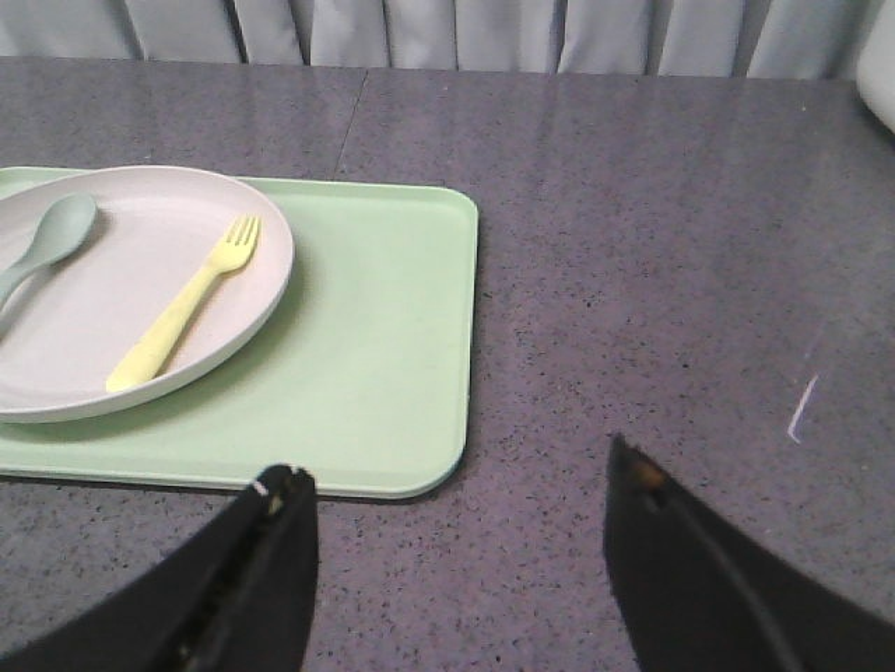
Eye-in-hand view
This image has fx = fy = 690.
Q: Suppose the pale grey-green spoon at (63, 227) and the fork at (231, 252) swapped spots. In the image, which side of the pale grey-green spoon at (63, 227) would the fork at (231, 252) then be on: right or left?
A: left
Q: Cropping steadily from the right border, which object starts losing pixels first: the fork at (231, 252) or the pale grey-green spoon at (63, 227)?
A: the fork
